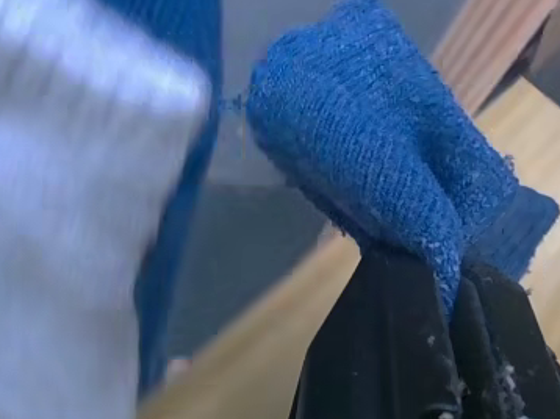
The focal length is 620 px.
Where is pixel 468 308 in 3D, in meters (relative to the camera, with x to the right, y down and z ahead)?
(0.023, 0.012, 0.072)

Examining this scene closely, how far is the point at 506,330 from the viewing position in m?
0.068

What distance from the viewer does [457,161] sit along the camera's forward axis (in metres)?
0.096

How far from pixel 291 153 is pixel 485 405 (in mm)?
44

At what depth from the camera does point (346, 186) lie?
85 mm

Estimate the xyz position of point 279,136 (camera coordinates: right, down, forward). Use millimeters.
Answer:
(0, -10, 89)

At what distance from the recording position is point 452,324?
0.072 meters

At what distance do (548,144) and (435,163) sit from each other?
28.8 centimetres

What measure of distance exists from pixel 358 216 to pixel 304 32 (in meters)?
0.029

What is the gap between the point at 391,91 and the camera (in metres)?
0.092

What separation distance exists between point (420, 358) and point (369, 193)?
0.096ft

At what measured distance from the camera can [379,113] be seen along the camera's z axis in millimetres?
89

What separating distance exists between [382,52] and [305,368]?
0.165 feet

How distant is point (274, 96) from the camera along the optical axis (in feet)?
0.289

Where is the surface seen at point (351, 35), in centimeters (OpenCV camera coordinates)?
(1.1, -2.6, 9.4)

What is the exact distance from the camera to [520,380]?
0.203ft

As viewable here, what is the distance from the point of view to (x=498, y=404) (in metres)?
0.060
